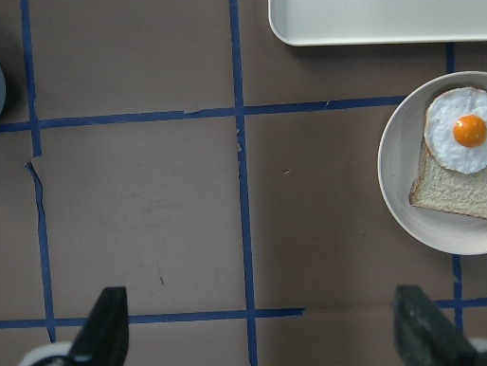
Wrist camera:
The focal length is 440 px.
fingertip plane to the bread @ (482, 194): 13 in
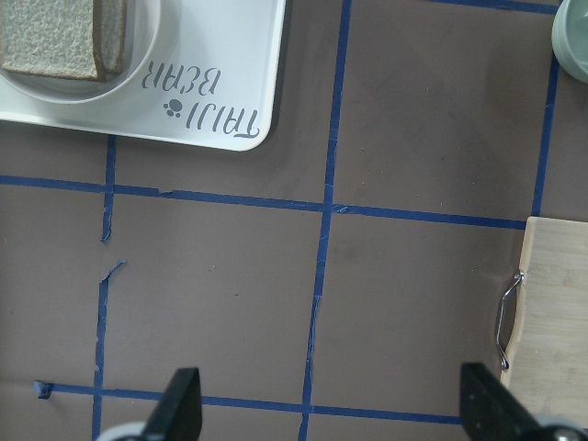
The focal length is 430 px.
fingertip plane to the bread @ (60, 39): 11 in
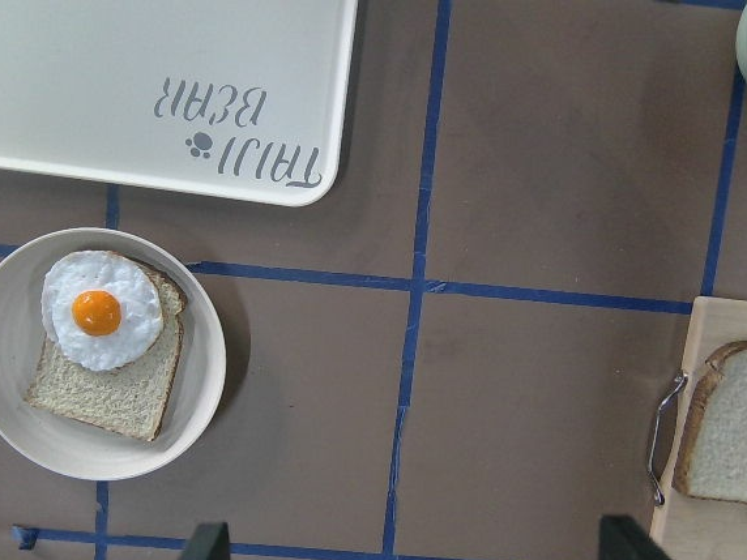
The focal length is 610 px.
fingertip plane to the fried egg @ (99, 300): 12 in
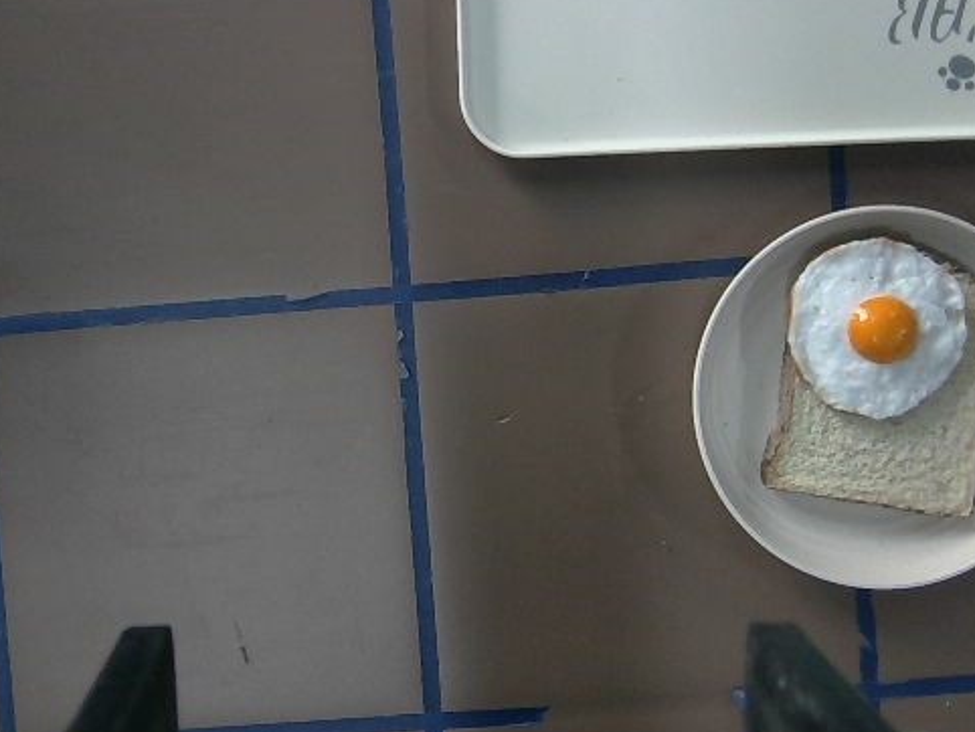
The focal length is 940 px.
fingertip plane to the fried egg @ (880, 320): 13 in
